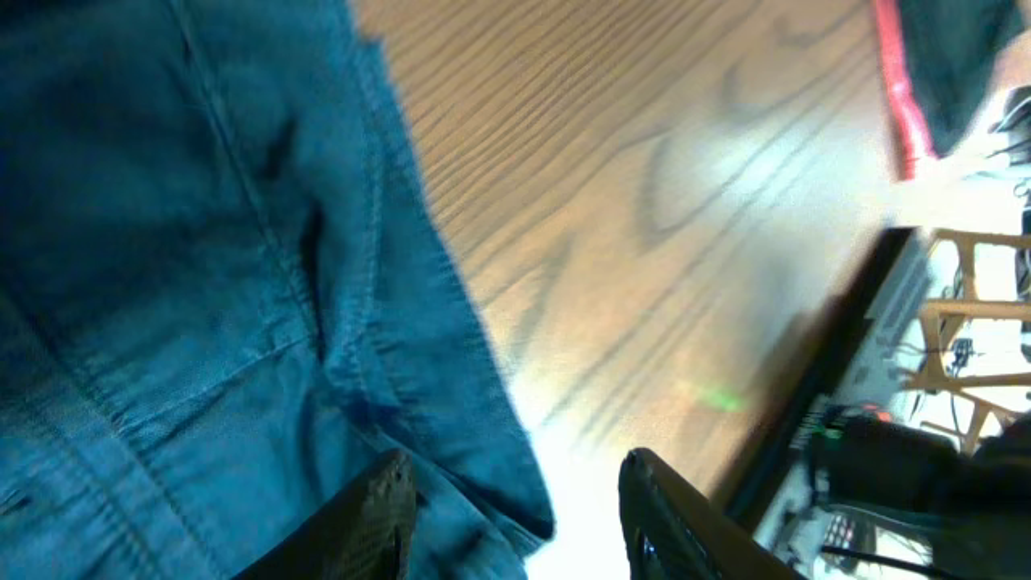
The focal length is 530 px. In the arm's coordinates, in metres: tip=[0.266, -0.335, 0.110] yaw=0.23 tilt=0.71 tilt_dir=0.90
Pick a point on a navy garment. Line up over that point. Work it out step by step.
Navy garment: at (245, 347)
Where the gripper would land: (351, 378)
Gap right in the picture ≈ -0.033 m
Gap up in the picture ≈ 0.014 m
Picture right, in the arm's axes = (cos(yaw), sin(yaw)) = (cos(0.23), sin(0.23)) = (0.974, 0.228)
Picture up, in the arm's axes = (-sin(yaw), cos(yaw)) = (-0.228, 0.974)
Move = gap right × picture right + gap up × picture up = -0.033 × (0.974, 0.228) + 0.014 × (-0.228, 0.974) = (-0.035, 0.006) m
New position = tip + move = (0.266, -0.335) + (-0.035, 0.006) = (0.231, -0.329) m
Length of the move = √((-0.035)² + 0.006²) = 0.036 m
Lined up before the move (within 0.02 m)? 0.036 ≥ 0.02, so no
